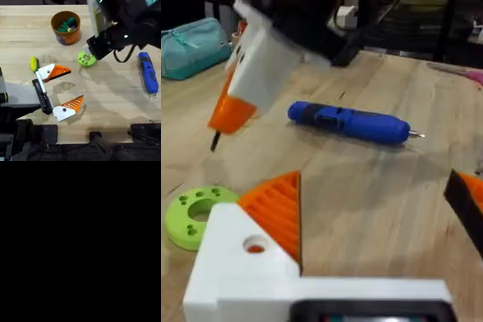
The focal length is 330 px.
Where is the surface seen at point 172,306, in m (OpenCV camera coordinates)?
(-0.136, 0.132, 0.284)

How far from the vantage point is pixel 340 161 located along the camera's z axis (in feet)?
1.613

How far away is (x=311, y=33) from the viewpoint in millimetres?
216

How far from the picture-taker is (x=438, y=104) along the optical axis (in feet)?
2.253

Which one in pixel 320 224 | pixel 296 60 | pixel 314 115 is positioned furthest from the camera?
pixel 314 115

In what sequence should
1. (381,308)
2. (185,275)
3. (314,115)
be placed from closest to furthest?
(381,308), (185,275), (314,115)

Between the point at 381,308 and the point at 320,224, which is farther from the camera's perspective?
the point at 320,224

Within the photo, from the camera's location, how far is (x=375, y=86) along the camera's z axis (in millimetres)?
745

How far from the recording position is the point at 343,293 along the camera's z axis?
91 mm

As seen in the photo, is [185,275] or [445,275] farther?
[445,275]

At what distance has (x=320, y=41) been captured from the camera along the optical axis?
0.221 m

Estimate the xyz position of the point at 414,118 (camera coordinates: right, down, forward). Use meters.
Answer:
(0.172, -0.079, 0.626)

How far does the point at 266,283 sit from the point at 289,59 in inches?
6.72

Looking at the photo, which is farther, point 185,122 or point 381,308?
point 185,122

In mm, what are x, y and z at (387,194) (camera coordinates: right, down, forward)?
(86, 44, 437)

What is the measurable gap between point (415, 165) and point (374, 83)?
0.322 m

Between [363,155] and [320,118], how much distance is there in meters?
0.097

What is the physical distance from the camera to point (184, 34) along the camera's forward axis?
2.342ft

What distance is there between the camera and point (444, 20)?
5.509ft

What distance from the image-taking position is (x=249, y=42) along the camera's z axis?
0.227 meters

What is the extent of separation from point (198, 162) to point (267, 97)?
0.270m

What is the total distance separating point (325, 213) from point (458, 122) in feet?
1.180

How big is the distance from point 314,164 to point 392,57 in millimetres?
570
